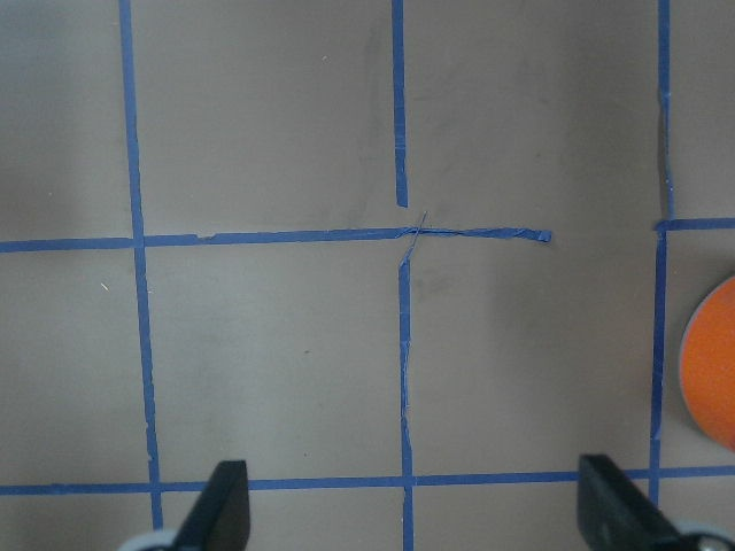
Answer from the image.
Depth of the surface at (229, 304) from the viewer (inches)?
19.5 in
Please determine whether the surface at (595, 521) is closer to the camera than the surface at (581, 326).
yep
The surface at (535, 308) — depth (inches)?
19.4 in
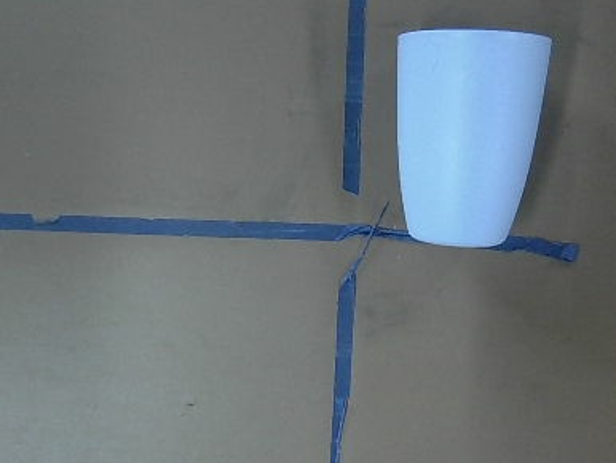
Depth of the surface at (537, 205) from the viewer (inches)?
17.2 in
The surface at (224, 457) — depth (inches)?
17.6 in
